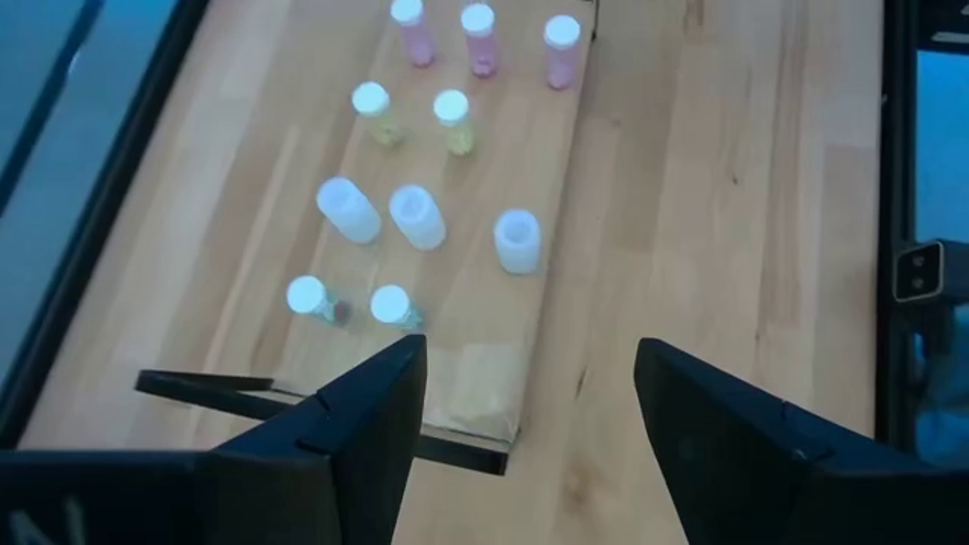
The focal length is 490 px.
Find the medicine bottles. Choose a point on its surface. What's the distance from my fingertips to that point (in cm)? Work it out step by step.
Where the fingertips would meet: pixel (534, 362), depth ~ 11.0 cm
Medicine bottles: pixel (412, 215), depth ~ 35.5 cm
Ahead = object depth - fingertip depth = 35.5 - 11.0 = 24.5 cm
Right of the fingertips ~ -6.6 cm
Down from the fingertips ~ -6.3 cm
Straight-line distance = sqrt(ahead**2 + right**2 + down**2) = sqrt(24.5**2 + (-6.6)**2 + (-6.3)**2) = 26.1 cm
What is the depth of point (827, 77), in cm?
47.1
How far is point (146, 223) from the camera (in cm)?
48.6
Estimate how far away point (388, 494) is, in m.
0.080
